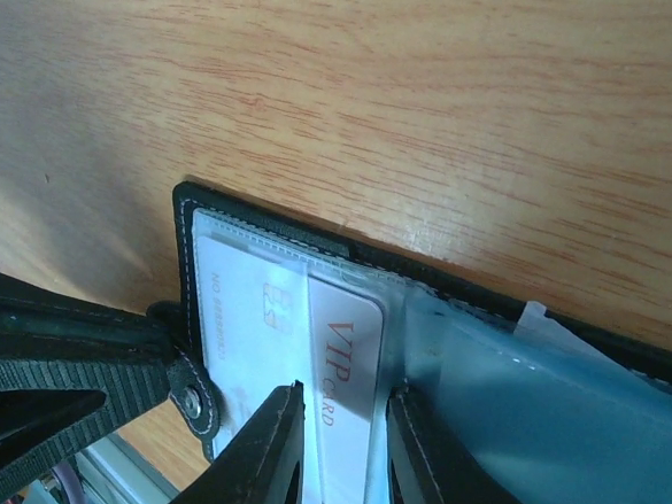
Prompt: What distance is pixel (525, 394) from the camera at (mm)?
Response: Around 74 mm.

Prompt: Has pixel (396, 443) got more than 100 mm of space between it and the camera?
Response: No.

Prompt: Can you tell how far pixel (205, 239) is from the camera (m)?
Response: Around 0.112 m.

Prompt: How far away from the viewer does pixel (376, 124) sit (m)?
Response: Around 0.080 m.

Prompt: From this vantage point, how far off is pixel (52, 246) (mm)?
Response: Around 192 mm.

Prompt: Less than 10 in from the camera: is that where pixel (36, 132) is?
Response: Yes.

